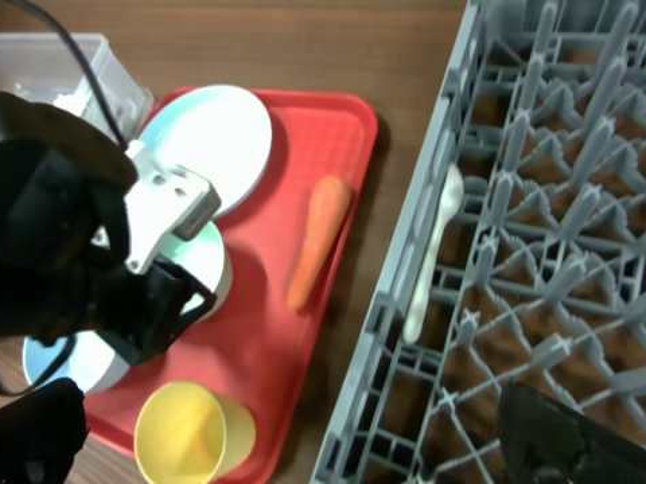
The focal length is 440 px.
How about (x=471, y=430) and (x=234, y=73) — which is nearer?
(x=471, y=430)

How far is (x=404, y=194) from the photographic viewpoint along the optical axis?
0.427 metres

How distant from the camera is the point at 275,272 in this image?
1.405ft

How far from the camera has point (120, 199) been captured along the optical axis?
19.4 centimetres

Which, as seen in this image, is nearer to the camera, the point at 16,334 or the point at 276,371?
the point at 16,334

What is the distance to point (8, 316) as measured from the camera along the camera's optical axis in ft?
0.642

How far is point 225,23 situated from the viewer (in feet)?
1.952

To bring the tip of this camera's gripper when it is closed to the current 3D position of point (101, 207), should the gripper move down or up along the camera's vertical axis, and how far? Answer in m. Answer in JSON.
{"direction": "up", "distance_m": 0.050}

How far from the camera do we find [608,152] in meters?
0.368

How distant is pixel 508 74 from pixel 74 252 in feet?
1.343

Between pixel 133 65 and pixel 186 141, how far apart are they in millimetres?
199

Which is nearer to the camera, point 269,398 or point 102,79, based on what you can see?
point 269,398

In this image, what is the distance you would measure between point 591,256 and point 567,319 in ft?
0.165

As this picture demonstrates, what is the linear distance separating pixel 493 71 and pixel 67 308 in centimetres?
41.9

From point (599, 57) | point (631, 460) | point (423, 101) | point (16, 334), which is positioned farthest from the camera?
point (423, 101)

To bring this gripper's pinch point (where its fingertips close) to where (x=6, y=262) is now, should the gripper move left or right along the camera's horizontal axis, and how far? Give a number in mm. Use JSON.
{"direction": "left", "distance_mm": 132}

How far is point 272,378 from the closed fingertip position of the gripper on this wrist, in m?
0.308

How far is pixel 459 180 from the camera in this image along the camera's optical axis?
1.238 feet

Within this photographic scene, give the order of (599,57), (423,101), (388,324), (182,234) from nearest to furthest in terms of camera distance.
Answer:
(182,234), (388,324), (599,57), (423,101)

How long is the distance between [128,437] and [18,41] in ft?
1.704

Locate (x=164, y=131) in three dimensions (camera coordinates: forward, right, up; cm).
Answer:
(52.7, -19.7, 13.8)

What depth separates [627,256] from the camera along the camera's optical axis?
34.7 centimetres

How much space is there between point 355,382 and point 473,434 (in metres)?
0.119

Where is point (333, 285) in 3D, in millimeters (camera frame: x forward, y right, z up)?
(408, 8, -41)

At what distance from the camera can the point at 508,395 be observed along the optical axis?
0.311 ft

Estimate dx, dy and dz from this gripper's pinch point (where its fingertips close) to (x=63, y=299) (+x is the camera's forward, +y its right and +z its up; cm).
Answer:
(12.6, -13.0, 0.4)

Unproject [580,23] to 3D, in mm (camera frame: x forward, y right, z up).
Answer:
(421, 238, 203)
